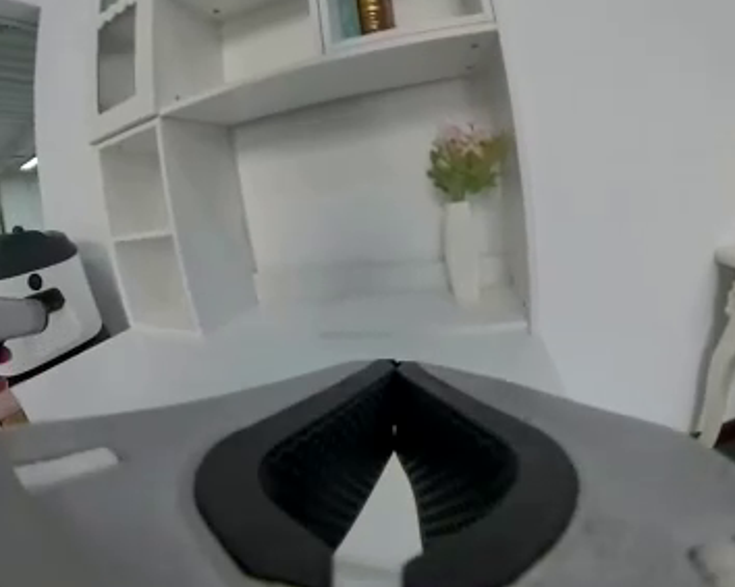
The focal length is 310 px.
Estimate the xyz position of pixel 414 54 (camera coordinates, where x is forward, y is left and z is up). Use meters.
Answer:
(0.426, -0.073, 0.401)

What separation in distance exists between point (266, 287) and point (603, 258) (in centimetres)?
88.5

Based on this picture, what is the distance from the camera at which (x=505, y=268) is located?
680 mm

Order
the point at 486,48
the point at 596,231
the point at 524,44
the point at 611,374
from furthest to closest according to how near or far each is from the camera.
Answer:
1. the point at 611,374
2. the point at 596,231
3. the point at 524,44
4. the point at 486,48

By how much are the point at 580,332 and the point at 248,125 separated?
1.037 metres

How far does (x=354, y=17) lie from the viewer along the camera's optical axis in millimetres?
430

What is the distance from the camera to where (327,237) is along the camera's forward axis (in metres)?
0.799

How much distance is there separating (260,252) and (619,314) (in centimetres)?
97.9

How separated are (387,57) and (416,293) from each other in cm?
51.8

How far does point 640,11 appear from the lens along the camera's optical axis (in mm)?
367

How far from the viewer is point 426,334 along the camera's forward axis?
586 millimetres

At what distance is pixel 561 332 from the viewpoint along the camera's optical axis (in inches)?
28.79

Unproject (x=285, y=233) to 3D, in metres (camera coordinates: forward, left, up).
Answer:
(0.828, 0.222, 0.155)

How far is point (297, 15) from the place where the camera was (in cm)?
58.7

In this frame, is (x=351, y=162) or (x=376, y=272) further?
(x=376, y=272)

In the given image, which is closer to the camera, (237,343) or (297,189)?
(237,343)

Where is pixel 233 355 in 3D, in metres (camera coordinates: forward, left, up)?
(0.640, 0.270, -0.133)

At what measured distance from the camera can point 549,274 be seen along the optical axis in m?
0.683

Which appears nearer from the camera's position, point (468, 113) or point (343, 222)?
point (468, 113)

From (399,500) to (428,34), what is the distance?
0.607 meters

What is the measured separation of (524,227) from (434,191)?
0.282 meters

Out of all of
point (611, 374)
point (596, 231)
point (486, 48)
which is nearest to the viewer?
point (486, 48)

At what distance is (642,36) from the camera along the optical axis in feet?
1.292
